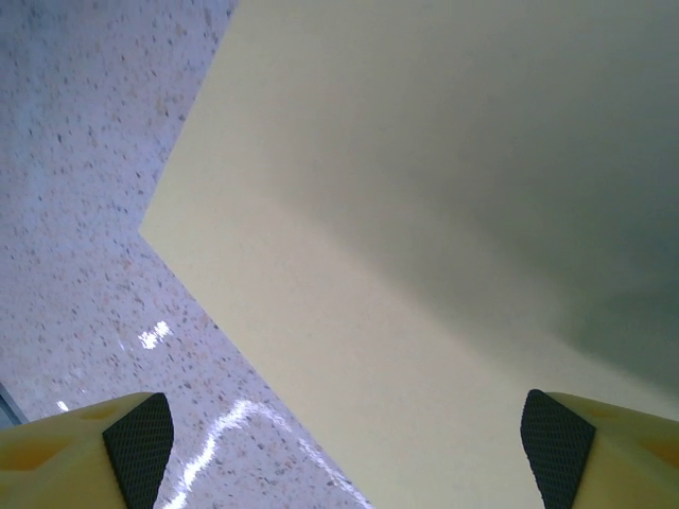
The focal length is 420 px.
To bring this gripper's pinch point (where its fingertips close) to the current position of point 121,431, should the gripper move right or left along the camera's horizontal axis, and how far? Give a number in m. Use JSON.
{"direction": "left", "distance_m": 0.041}

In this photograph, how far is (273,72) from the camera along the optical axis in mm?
144

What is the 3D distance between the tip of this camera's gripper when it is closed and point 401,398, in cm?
5.1

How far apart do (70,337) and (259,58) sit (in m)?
0.194

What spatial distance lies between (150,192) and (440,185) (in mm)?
130

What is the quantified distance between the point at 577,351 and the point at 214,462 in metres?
0.161

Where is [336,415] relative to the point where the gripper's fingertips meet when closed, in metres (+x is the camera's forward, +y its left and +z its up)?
(0.060, 0.003, -0.023)

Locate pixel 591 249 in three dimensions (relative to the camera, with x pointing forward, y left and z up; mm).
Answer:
(106, -64, 2)

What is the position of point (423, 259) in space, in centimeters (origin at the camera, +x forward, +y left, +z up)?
(12.8, -2.5, 0.0)

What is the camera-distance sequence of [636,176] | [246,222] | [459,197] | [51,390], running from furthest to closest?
[51,390], [246,222], [459,197], [636,176]

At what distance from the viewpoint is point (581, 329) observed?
4.31 inches

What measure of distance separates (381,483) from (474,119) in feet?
0.412

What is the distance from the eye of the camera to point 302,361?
0.157 meters

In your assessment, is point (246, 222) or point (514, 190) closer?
point (514, 190)

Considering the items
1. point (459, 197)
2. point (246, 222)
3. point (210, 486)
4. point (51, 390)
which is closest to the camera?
point (459, 197)

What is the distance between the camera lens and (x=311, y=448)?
0.528 ft

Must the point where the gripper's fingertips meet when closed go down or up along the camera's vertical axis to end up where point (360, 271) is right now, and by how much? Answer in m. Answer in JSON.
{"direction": "up", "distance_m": 0.030}

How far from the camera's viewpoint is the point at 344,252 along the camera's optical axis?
0.462ft

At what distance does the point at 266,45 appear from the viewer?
14.3cm

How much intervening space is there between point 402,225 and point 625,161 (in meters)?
0.059

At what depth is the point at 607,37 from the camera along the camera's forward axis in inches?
3.84

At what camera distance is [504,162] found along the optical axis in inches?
4.43

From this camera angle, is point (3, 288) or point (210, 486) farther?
point (3, 288)

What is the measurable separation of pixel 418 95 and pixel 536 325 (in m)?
0.073

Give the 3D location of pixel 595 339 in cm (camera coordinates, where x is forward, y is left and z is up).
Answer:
(10.8, -6.7, -2.1)

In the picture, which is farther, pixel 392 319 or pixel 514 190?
pixel 392 319

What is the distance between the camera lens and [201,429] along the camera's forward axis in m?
0.192
